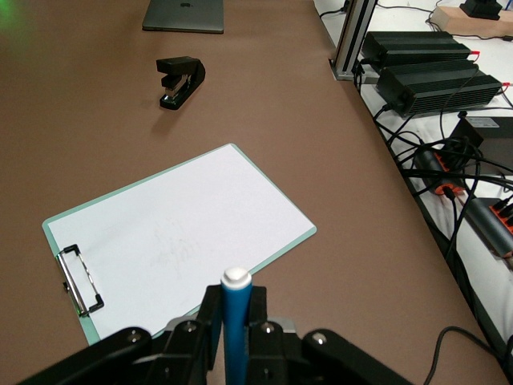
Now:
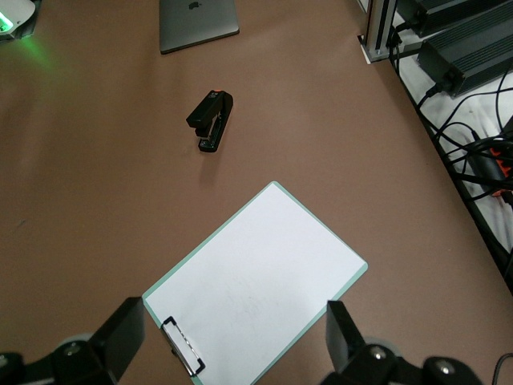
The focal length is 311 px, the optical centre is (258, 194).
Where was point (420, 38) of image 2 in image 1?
[379, 75]
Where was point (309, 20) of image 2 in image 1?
[288, 41]
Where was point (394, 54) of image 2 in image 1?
[357, 81]
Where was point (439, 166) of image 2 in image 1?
[390, 162]
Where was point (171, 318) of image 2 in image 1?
[75, 247]
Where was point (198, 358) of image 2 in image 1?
[97, 294]
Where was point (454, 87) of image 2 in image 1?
[405, 107]
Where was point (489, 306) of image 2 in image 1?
[432, 282]
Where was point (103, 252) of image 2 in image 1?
[10, 171]
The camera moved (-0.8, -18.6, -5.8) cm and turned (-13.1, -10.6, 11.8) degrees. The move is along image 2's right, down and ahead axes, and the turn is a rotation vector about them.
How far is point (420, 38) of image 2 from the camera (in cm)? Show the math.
In image 1: (379, 75)
Lens distortion: small
Corrected for the turn = (379, 75) rotated by (13.1, 10.6, -11.8) degrees = (432, -70)
Shift in y = -70 - 38 = -108 px
Pixels from centre = -70 - 194 = -264 px
Depth = (focal length × move down - pixels from centre × move ahead) / shift = (311 × (-18.6) - (-264) × (-5.8)) / (-108) = (-5784.6 - 1531.2) / (-108) = -7315.8 / (-108) = 67.7 cm
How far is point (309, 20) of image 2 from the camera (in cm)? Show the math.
In image 1: (288, 41)
Lens distortion: small
Corrected for the turn = (288, 41) rotated by (13.1, 10.6, -11.8) degrees = (310, -77)
Shift in y = -77 - 20 = -97 px
Pixels from centre = -77 - 194 = -271 px
Depth = (focal length × move down - pixels from centre × move ahead) / shift = (311 × (-18.6) - (-271) × (-5.8)) / (-97) = (-5784.6 - 1571.8) / (-97) = -7356.4 / (-97) = 75.8 cm
